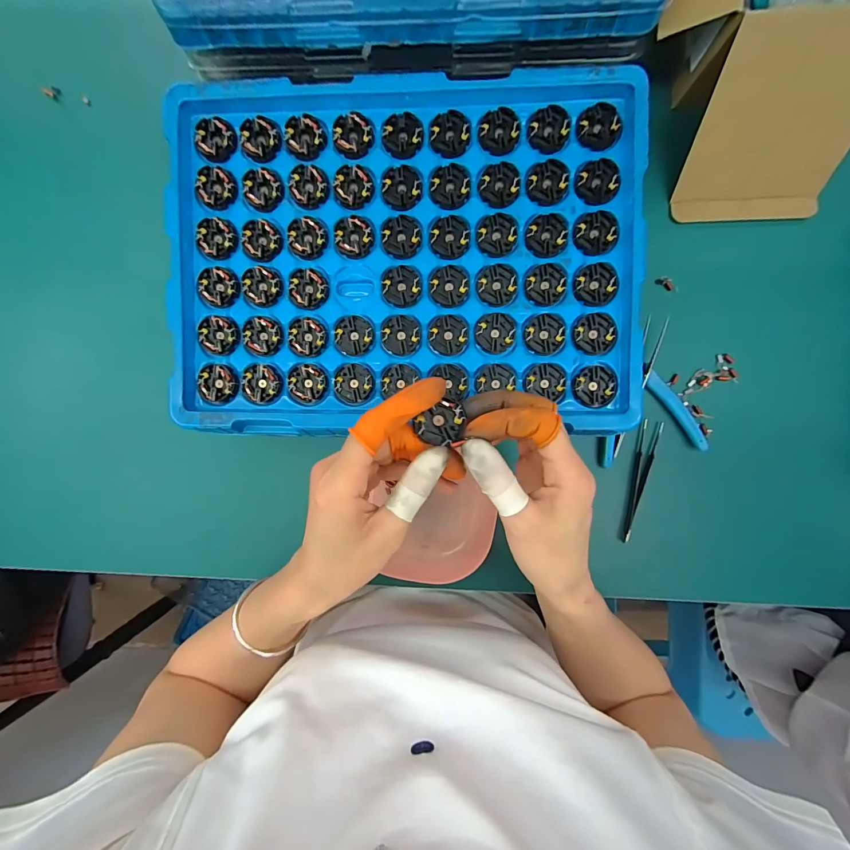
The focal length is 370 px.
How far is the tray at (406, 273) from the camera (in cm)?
29.6
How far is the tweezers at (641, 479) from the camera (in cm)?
35.7
